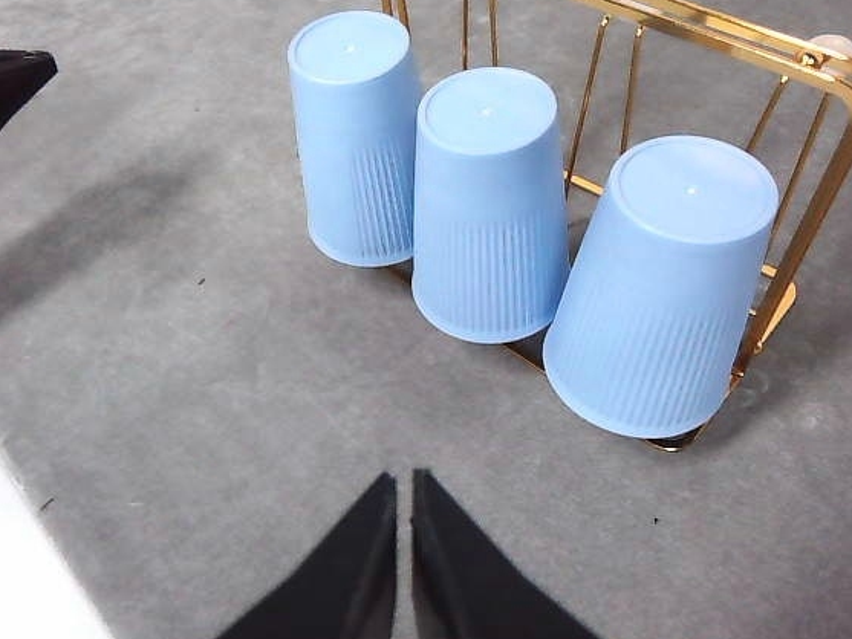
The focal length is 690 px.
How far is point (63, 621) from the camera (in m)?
0.336
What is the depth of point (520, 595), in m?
0.081
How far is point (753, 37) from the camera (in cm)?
24.0
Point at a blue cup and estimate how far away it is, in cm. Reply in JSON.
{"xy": [352, 64], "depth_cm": 30.7}
